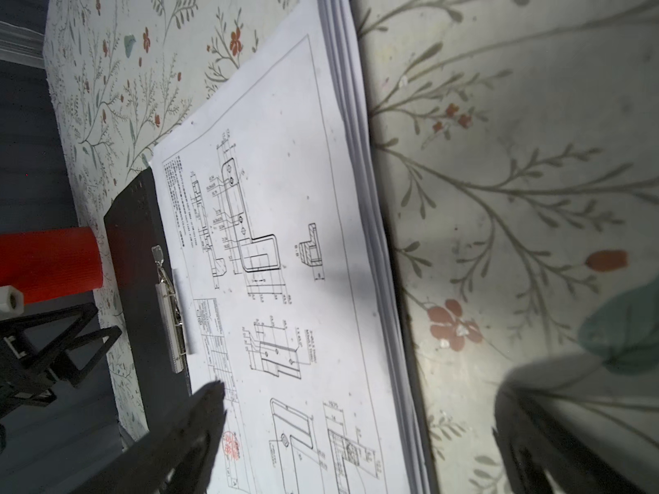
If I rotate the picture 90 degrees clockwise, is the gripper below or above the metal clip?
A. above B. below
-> B. below
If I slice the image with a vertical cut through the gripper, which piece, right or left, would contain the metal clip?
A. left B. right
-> A. left
